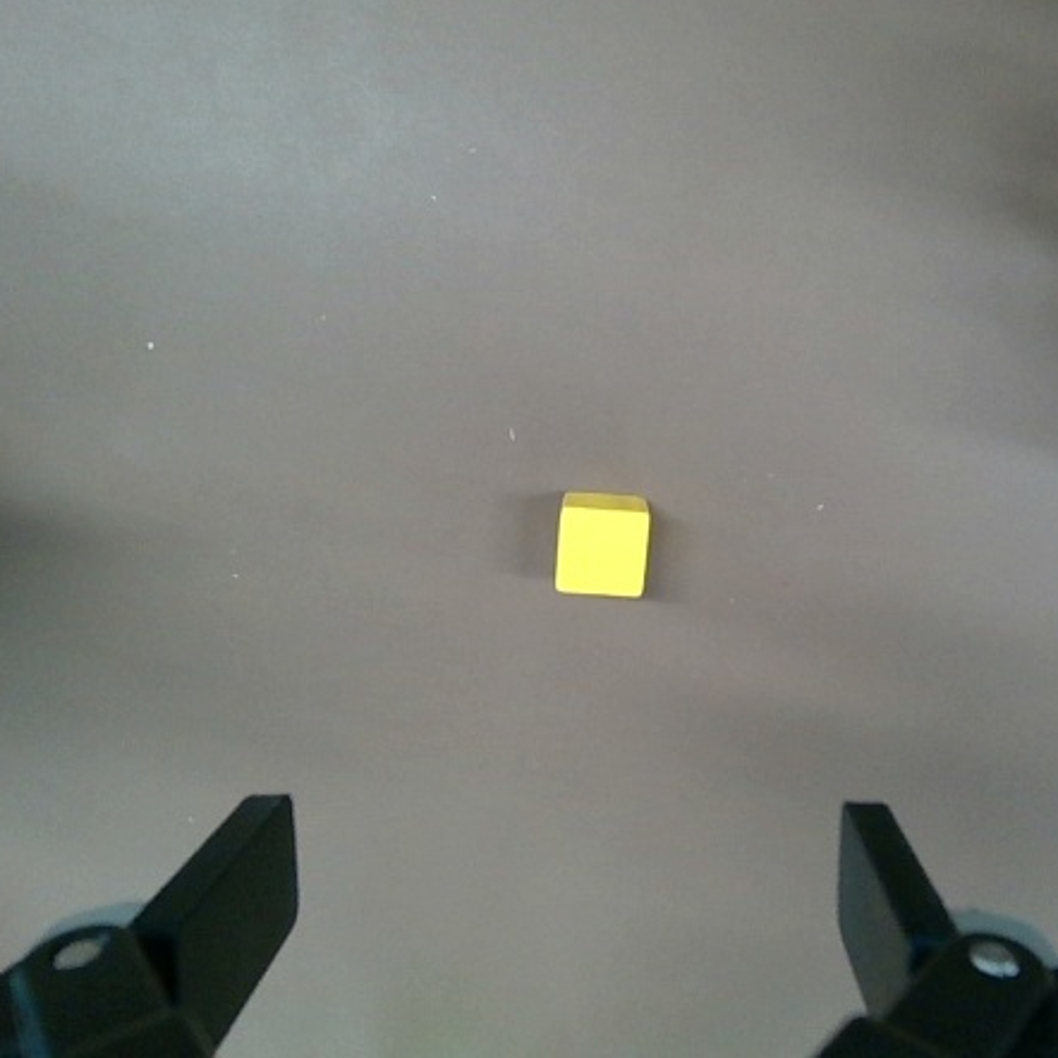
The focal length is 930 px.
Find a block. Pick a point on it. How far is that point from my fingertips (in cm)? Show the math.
Where the fingertips would meet: pixel (577, 824), depth: about 16.4 cm
Block: pixel (606, 542), depth: about 52.4 cm
Forward = object depth - fingertip depth = 52.4 - 16.4 = 36.0 cm
Right of the fingertips: about -0.7 cm
Down from the fingertips: about -2.9 cm
Total distance = sqrt(forward^2 + right^2 + down^2) = sqrt(36.0^2 + (-0.7)^2 + (-2.9)^2) = 36.1 cm
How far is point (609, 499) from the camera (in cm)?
55.5
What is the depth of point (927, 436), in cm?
56.3
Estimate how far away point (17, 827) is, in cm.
60.7
